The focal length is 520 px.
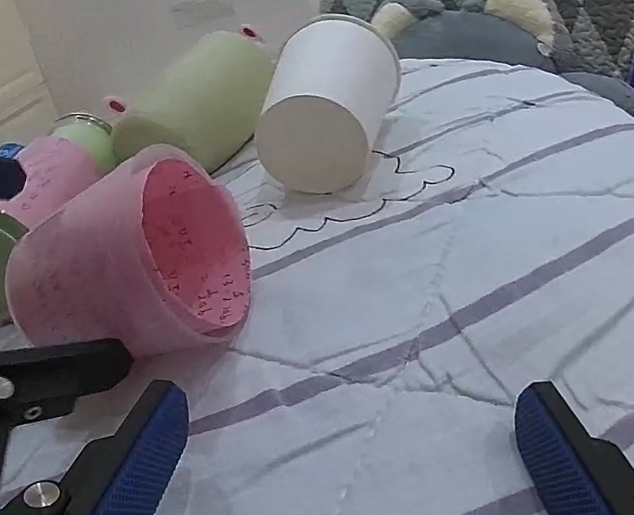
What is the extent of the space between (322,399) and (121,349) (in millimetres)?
59

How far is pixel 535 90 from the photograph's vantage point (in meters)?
0.276

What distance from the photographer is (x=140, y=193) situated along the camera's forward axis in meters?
0.137

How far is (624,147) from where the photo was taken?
0.647ft

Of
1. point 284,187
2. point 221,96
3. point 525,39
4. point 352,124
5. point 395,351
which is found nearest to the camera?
point 395,351

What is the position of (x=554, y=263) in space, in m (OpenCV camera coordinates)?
(0.073, 0.002, 0.150)

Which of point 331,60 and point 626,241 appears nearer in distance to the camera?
point 626,241

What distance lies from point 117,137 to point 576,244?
25.0cm

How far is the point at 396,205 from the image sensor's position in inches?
8.30

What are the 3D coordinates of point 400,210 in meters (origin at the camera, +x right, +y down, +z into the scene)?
(0.033, -0.019, 0.207)

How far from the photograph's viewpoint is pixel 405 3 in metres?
0.869

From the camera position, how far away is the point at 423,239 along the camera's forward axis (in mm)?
184

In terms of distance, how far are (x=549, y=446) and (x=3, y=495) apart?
0.157 metres

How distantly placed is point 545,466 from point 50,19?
2163 millimetres

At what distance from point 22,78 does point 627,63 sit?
6.896 ft

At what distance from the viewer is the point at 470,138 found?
244 millimetres

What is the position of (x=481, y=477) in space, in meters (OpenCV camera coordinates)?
(0.034, 0.047, 0.100)

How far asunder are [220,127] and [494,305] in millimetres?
207

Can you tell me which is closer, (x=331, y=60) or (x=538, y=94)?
(x=331, y=60)

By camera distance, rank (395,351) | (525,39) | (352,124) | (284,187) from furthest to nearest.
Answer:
1. (525,39)
2. (284,187)
3. (352,124)
4. (395,351)

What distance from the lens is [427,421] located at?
11.8 cm

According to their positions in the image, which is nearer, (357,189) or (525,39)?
(357,189)

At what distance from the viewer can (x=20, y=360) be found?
0.112 meters
